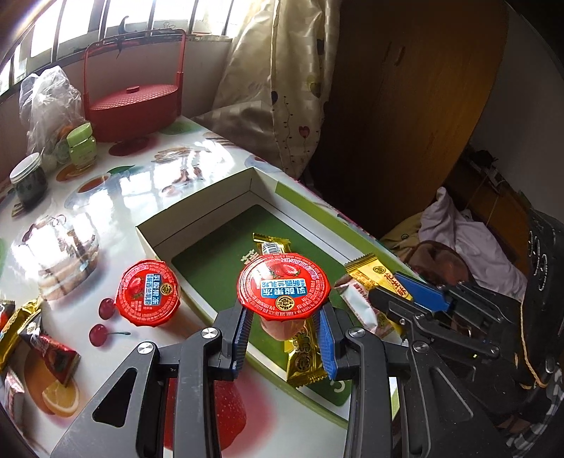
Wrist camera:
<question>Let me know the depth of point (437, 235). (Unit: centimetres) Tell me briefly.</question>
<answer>71.0 centimeters or so.</answer>
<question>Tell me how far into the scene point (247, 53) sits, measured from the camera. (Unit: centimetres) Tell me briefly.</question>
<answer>Somewhere near 51.5 centimeters.</answer>
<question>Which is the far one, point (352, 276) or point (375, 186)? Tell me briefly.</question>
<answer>Looks like point (375, 186).</answer>
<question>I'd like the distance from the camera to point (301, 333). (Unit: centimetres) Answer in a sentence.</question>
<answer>It's about 13.8 centimeters away.</answer>
